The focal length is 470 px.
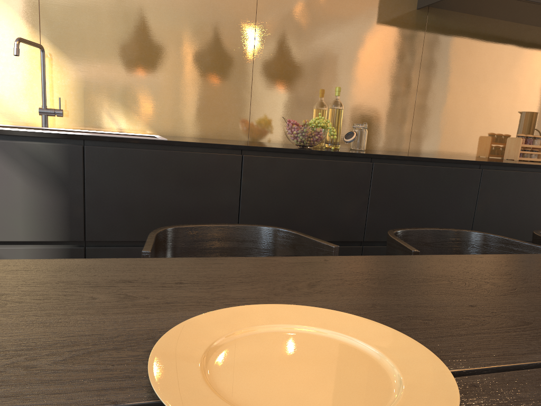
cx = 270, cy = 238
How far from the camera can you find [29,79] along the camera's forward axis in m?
2.29

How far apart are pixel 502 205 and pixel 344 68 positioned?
3.87 ft

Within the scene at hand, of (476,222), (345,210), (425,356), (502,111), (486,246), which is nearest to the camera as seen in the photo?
(425,356)

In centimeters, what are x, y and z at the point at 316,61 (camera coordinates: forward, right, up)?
(270, 26, 102)

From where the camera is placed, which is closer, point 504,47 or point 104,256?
point 104,256

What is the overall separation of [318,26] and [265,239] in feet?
5.69

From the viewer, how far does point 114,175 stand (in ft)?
6.07

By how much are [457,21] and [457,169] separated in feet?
3.87

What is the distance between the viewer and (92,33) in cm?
233

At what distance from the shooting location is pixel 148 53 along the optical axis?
7.95 ft

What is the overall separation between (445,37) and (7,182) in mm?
2594

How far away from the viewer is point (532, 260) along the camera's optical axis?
1221mm

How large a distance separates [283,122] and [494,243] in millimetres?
1499

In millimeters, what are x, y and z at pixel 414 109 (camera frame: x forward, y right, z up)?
(2965, 914, 818)

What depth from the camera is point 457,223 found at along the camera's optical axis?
241cm

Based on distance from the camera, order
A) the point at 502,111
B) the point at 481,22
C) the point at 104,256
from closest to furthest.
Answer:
the point at 104,256, the point at 481,22, the point at 502,111

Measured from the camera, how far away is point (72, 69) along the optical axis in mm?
2336

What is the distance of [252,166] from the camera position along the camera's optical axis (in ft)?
6.59

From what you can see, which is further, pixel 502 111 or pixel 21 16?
pixel 502 111

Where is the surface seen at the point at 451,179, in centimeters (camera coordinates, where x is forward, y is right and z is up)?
(233, 90, 29)

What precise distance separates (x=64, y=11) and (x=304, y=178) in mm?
1432

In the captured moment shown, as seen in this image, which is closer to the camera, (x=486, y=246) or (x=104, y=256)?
(x=486, y=246)

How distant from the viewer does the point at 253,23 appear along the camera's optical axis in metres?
2.54
